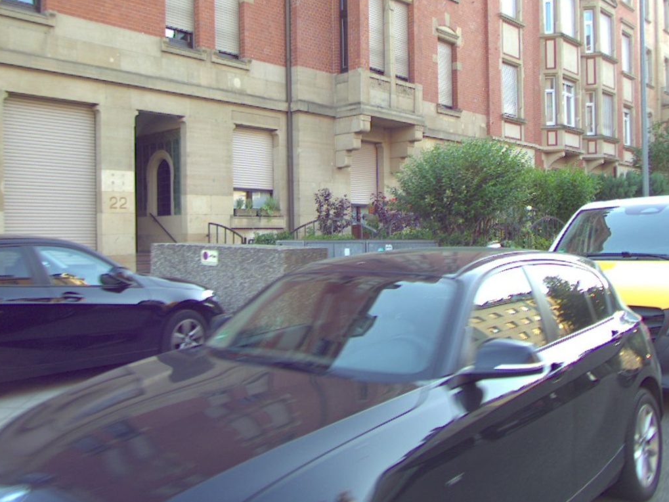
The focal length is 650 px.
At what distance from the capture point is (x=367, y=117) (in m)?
16.3

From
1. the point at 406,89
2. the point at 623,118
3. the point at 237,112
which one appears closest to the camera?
the point at 237,112

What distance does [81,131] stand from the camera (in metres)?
11.7

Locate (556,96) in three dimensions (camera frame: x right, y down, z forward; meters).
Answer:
(8.66, -5.91, 27.34)

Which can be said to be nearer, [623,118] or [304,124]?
[304,124]

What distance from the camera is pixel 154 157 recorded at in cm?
1437

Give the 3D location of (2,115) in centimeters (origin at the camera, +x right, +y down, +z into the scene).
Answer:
(-573, -226, 1050)

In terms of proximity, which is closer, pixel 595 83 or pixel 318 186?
pixel 318 186

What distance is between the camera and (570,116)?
92.2ft

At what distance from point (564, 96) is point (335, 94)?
45.6 feet

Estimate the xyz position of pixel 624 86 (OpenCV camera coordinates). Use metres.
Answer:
(13.82, -7.73, 33.82)

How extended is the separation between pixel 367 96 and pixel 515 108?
35.1 ft

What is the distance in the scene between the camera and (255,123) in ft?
49.0

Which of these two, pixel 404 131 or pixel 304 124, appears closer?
pixel 304 124

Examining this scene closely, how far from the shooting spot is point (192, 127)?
1353 cm

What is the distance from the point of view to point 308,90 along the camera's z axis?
15930 millimetres

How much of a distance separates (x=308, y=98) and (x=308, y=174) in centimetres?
181

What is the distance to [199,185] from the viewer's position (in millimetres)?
13722

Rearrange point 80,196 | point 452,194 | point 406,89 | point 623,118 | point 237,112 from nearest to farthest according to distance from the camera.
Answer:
point 452,194, point 80,196, point 237,112, point 406,89, point 623,118

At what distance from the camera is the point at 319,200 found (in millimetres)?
16188

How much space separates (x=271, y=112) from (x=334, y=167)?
2312 mm

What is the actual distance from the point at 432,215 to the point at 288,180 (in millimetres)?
6277

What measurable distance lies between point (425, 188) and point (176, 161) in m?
6.22
